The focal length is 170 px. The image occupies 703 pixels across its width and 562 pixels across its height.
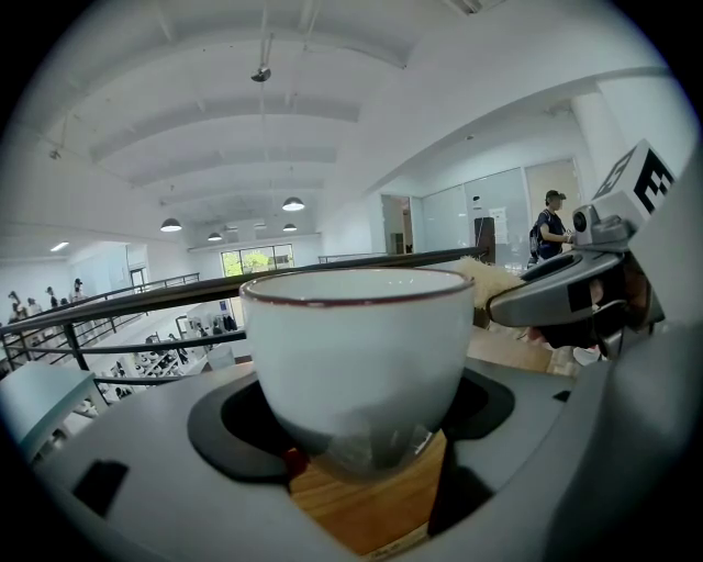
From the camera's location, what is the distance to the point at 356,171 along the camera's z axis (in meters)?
3.001

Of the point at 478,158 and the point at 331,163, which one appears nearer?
the point at 478,158

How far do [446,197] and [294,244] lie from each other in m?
4.900

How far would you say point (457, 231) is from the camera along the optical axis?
11.258ft

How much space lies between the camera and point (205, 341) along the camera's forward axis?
1.675ft

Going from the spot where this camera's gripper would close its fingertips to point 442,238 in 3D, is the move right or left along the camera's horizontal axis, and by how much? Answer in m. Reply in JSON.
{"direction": "right", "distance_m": 2.207}

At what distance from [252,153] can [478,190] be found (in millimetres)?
4828

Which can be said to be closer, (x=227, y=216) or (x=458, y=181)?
(x=458, y=181)

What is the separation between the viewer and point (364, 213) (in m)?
3.460

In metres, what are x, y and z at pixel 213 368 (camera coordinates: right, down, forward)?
(-0.397, 0.255, 0.352)

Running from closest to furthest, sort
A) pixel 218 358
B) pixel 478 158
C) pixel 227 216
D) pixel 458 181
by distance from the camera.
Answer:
1. pixel 218 358
2. pixel 478 158
3. pixel 458 181
4. pixel 227 216

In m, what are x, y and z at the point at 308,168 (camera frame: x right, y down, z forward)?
(-1.158, -2.794, 3.673)

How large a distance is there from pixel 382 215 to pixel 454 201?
68.87 inches

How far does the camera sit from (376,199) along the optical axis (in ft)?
11.385

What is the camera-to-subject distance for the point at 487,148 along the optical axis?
2138mm

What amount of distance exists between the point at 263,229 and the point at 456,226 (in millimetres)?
5812

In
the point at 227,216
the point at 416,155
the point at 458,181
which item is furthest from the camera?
the point at 227,216

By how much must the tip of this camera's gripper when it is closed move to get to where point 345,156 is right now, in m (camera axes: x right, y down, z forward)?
(-0.195, -2.756, 3.066)

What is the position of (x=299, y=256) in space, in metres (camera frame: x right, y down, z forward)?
(-1.937, -0.794, 5.701)

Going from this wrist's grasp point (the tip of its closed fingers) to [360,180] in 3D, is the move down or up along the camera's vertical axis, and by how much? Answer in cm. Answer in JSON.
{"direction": "up", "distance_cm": 196.1}

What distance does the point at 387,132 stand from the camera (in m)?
1.997

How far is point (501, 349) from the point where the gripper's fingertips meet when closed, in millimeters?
579

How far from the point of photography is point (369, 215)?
3.499 metres

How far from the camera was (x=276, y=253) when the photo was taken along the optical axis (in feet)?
18.174

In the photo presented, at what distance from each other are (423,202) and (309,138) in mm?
3222

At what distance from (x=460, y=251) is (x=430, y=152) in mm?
1492

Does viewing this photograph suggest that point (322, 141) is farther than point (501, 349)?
Yes
